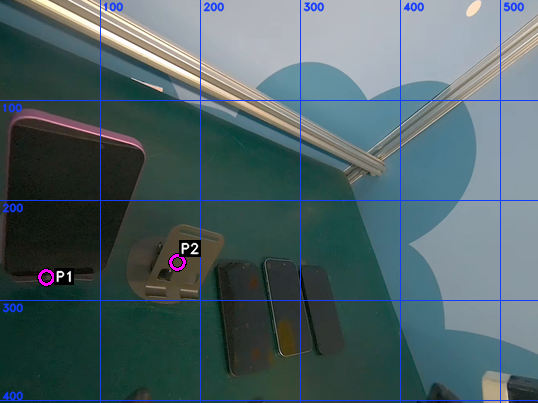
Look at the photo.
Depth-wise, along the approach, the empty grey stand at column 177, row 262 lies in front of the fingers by 0.179 meters.
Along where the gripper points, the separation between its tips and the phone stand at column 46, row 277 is 0.138 meters.
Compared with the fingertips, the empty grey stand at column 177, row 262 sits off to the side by 0.113 meters to the left.
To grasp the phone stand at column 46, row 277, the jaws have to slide left.
